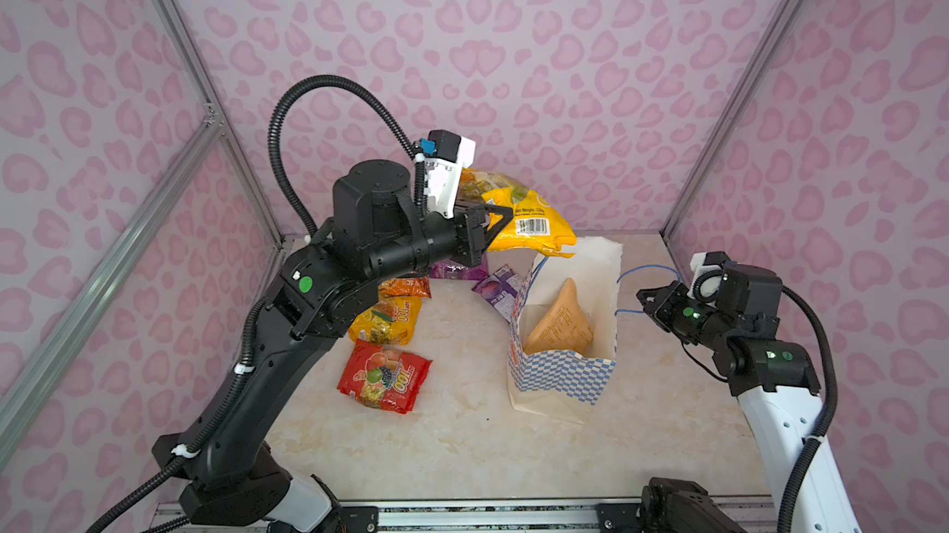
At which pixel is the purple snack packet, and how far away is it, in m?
(502, 288), 1.067 m
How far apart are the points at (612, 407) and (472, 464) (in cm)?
33.5
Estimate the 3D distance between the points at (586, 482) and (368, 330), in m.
0.56
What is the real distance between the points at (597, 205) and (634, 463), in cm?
69.0
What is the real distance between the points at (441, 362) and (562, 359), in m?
0.34
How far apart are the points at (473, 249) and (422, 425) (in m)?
0.56
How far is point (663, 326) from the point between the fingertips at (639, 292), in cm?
9.9
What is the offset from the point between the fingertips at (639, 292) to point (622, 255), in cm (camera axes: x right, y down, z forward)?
0.4, -7.0, 7.9
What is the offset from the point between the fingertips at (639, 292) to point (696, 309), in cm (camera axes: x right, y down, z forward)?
2.5, 1.7, -13.0
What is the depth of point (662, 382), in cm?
93.7
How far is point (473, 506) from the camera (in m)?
0.78
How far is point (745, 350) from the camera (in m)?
0.49
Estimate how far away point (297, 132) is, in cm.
98.8
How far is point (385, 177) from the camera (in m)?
0.37
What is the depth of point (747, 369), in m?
0.48
